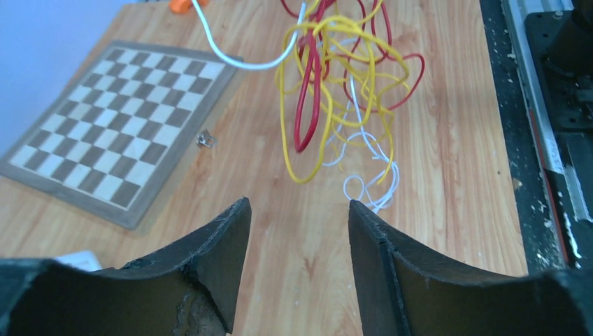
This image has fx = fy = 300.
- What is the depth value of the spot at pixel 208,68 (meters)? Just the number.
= 0.461
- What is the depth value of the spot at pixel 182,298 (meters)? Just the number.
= 0.064
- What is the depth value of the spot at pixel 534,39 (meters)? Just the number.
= 0.398
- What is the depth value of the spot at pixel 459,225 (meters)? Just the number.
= 0.307
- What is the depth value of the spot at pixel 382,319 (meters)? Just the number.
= 0.090
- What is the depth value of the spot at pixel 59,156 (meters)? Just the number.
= 0.426
